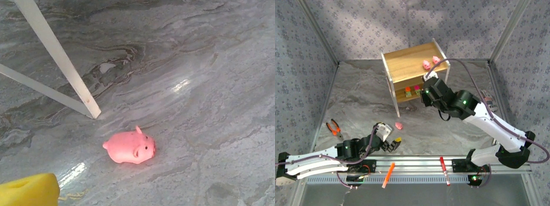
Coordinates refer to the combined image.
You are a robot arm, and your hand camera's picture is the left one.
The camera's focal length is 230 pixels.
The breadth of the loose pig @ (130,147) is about 4 cm.
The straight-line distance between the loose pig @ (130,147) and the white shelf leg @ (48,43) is 11 cm.
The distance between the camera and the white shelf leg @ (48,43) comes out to 18 cm.
